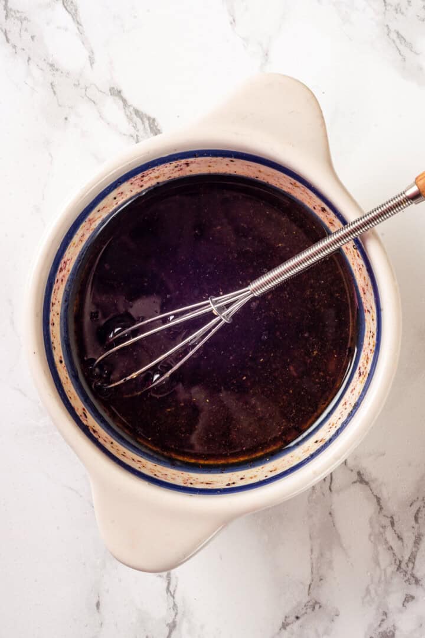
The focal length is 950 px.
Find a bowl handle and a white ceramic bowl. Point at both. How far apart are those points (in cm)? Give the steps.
Bowl handle: at (149, 521), depth ≈ 31.2 cm
White ceramic bowl: at (145, 481), depth ≈ 32.2 cm
Difference across the image ≈ 1.2 cm
Depth difference = 32.2 − 31.2 = 1.0 cm
Straight-line distance = √(difference across the image² + depth difference²) = √(1.2² + 1.0²) = 1.6 cm
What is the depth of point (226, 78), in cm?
36.5
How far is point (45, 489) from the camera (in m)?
0.37
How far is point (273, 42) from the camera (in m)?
0.36
